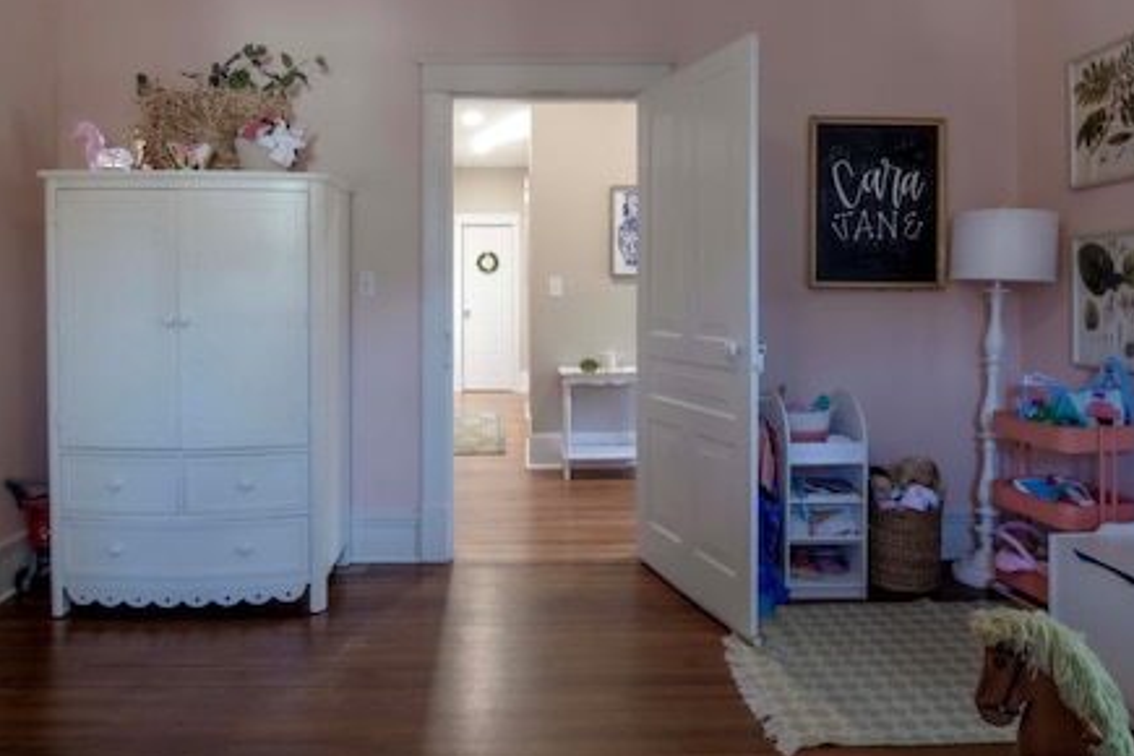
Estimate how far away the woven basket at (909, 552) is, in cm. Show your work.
Edge pixels: (905, 508), (905, 596)
True size ≈ 33.9 cm
Size in the image = 596 − 508 = 88 px
Focal length ≈ 770 px
Distance from the camera = focal length × true size ÷ size in the image = 770 × 33.9 ÷ 88 = 296.6 cm
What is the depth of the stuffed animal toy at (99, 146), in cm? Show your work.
Edge pixels: (74, 126), (135, 167)
True size ≈ 26.5 cm
Size in the image = √((135 − 74)² + (167 − 126)²) = 73 px
Distance from the camera = focal length × true size ÷ size in the image = 770 × 26.5 ÷ 73 = 279.5 cm
